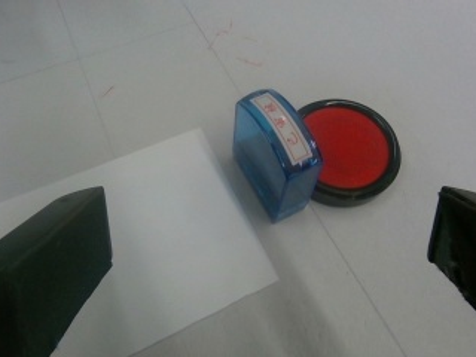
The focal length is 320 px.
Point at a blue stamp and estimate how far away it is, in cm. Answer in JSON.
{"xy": [278, 153], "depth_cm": 13.6}
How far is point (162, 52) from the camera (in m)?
0.237
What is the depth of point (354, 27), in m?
0.251
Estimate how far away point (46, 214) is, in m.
0.075
